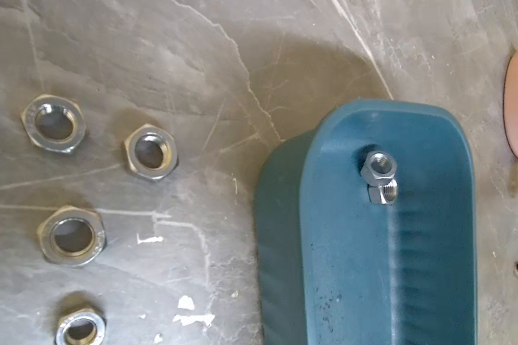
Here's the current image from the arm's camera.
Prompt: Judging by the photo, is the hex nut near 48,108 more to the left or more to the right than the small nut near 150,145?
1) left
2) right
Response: 1

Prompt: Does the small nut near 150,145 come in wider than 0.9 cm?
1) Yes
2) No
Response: 1

